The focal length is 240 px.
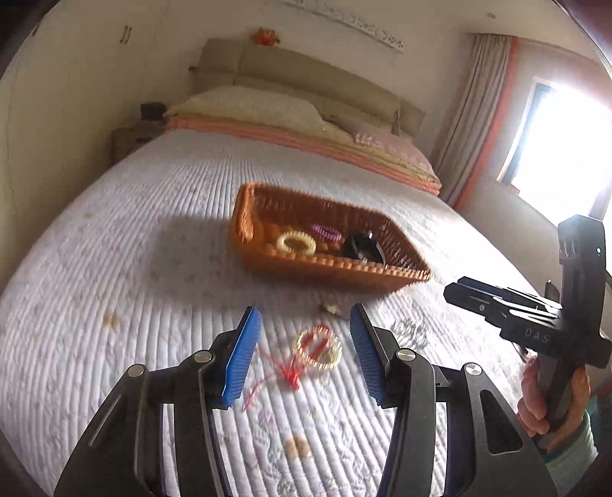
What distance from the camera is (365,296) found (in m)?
0.330

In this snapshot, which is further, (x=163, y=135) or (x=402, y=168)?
(x=402, y=168)

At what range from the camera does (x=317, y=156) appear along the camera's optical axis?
1.102 m

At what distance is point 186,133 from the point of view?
0.818 meters

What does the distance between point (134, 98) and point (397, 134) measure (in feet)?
7.194

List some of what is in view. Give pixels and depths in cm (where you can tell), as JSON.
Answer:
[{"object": "orange wicker basket", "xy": [382, 273], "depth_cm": 28.2}, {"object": "black bangle", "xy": [363, 249]}, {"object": "cream coil ring", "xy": [296, 242]}, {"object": "curtained window", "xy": [554, 129]}, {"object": "purple coil ring", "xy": [325, 232]}]

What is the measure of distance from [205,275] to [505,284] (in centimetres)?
91.1

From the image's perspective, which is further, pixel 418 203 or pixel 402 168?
pixel 402 168

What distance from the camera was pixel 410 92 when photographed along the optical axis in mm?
1645

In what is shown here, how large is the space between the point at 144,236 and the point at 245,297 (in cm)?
17.6

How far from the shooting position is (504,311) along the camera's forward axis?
12.7 cm

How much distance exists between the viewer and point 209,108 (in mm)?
900

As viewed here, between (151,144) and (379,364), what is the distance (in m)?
0.865

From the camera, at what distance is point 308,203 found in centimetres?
40.4

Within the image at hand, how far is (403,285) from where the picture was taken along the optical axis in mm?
331

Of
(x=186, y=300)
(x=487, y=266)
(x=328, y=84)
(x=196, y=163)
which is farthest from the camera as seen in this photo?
(x=328, y=84)

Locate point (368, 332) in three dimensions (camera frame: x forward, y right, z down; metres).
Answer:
(0.090, 0.026, 0.033)

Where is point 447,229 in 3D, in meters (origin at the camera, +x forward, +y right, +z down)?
(0.841, 0.584, -0.095)
